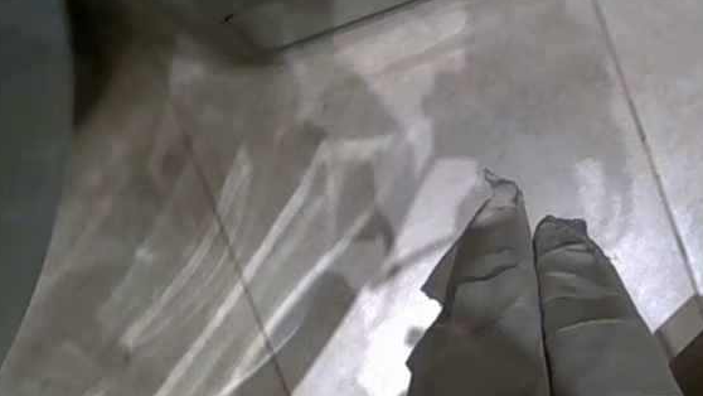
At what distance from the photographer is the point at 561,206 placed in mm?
656

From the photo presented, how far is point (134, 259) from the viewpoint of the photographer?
2.288 ft

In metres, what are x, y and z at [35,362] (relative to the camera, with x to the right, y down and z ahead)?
(-0.258, 0.137, 0.704)

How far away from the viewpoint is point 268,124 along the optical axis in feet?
2.246

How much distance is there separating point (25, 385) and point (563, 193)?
472 millimetres

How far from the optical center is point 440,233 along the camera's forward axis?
66.3cm

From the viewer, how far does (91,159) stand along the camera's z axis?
70.7 cm

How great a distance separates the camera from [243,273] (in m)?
0.682

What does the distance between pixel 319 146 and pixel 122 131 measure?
162mm

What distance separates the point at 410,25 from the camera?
67.2 cm

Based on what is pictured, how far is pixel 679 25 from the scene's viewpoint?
64.4 cm

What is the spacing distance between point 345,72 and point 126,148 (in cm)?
19.0

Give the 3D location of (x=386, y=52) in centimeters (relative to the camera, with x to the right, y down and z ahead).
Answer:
(3.1, -11.7, 67.4)

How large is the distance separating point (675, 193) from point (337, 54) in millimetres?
296

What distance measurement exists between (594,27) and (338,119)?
0.219m

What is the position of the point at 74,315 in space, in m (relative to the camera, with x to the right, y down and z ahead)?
(-0.225, 0.098, 0.701)

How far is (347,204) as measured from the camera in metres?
0.673

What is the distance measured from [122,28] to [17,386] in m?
0.309
